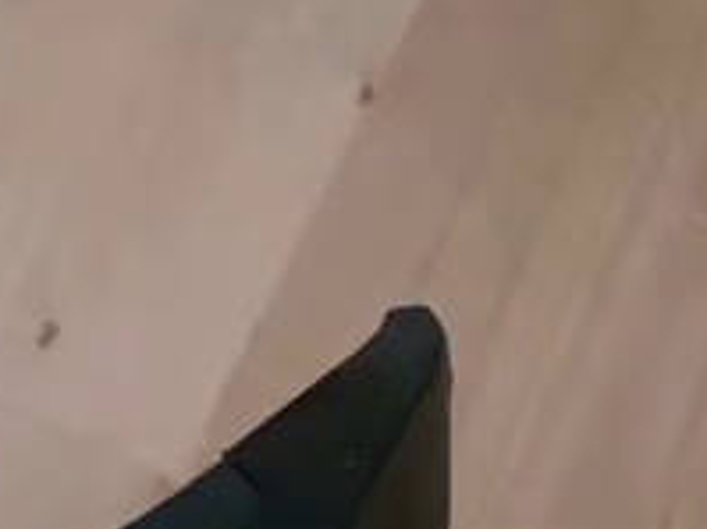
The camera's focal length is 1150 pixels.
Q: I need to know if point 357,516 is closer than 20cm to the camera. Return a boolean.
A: True
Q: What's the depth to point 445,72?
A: Approx. 26.4cm.
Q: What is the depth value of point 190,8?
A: Approx. 26.2cm.
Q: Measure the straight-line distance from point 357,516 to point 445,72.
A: Approx. 20.4cm.
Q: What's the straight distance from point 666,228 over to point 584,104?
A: Approx. 3.5cm.
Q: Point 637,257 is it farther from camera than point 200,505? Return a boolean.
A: True
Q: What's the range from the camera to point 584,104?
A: Approx. 26.5cm.
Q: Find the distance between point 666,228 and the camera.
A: Approx. 26.1cm.
